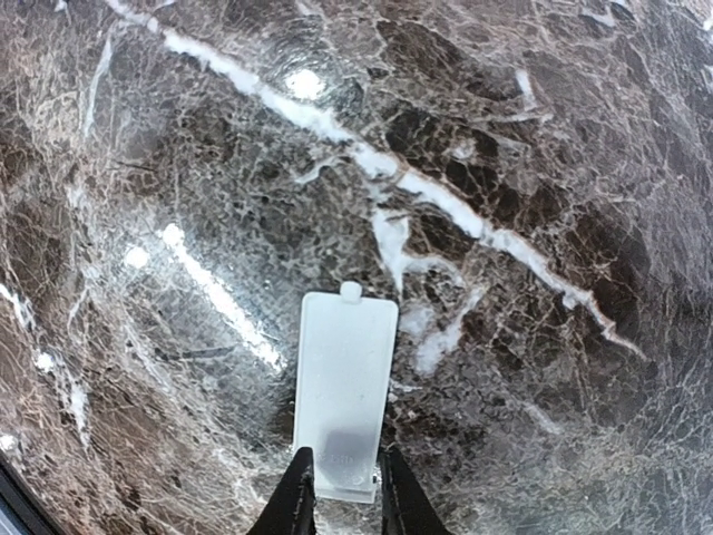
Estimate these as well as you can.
Is point <30, 214> nearer than 4 cm to the camera or not? Reply YES or NO. Answer: NO.
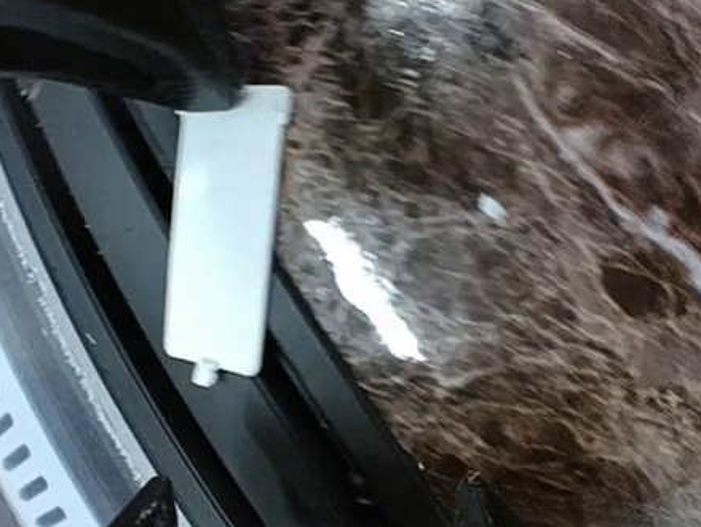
Is point <467, 278> nearer than 5 cm to the camera or not? Reply YES or NO. Answer: NO.
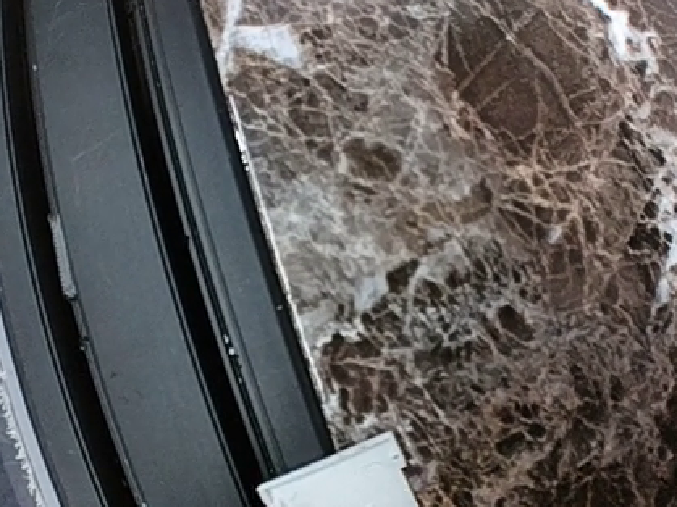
Is point <84, 257> nearer than 6 cm to the camera or not? Reply YES or NO. Answer: NO.
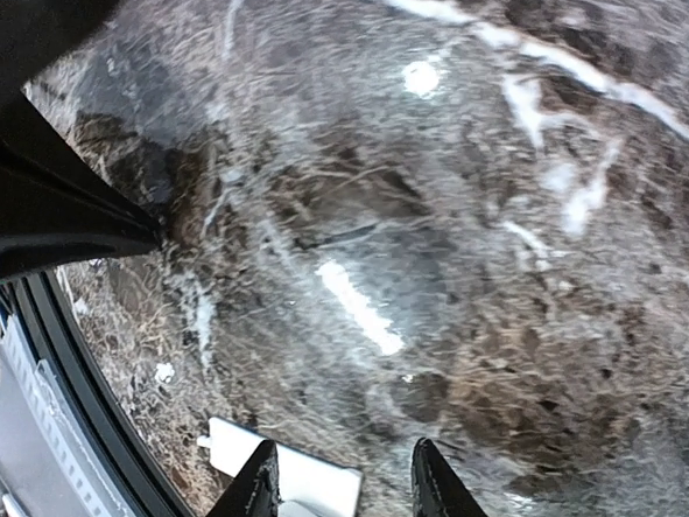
Is point <314, 217> nearer than 5 cm to the camera or not? Reply YES or NO. Answer: NO.
